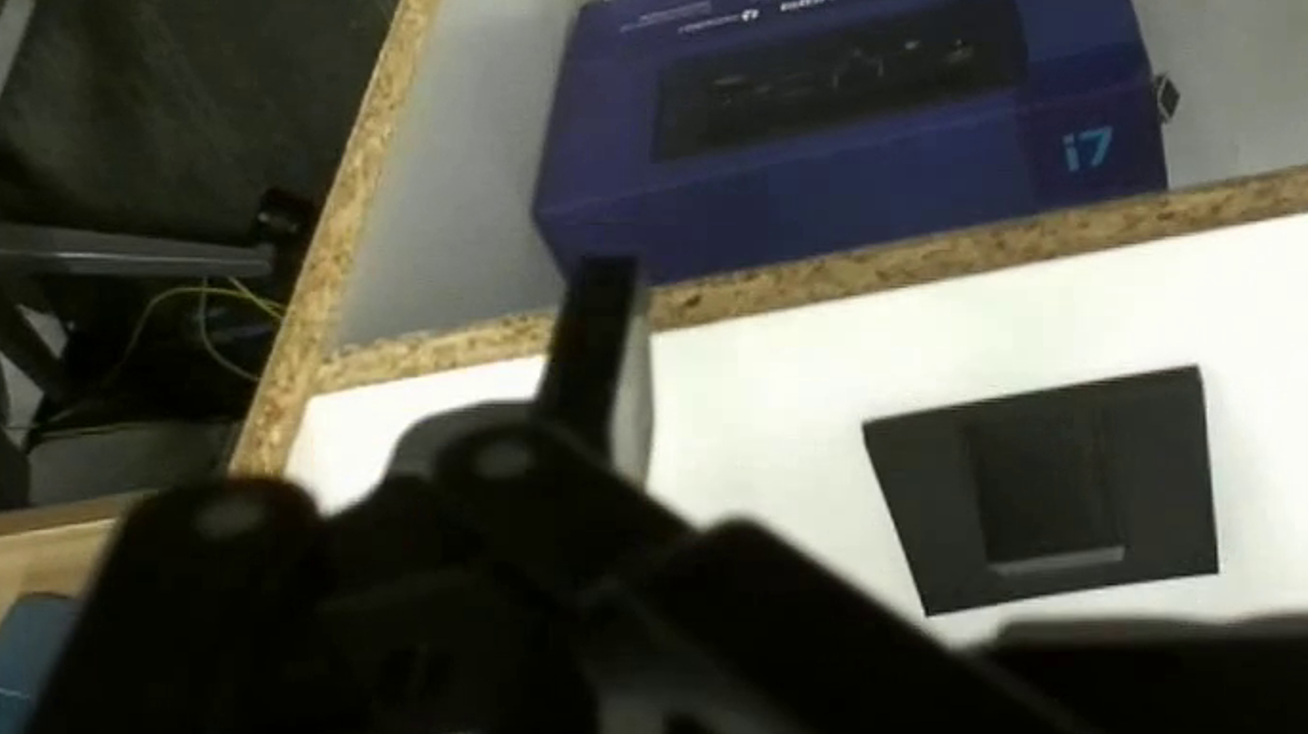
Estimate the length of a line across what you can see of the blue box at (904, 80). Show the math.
True span ≈ 17.4 cm
Opposite edges: (544, 152), (1138, 35)
Apparent span = √((1138 - 544)² + (152 - 35)²) = 605 px
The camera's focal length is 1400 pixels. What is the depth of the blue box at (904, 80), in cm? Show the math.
Distance = focal length · true span / apparent span = 1400 · 17.4 / 605 = 40.3 cm
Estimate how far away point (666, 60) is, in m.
0.431
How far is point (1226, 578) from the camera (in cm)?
31.2
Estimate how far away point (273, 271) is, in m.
1.617
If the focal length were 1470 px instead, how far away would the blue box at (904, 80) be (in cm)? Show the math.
Distance = focal length · true span / apparent span = 1470 · 17.4 / 605 = 42.3 cm
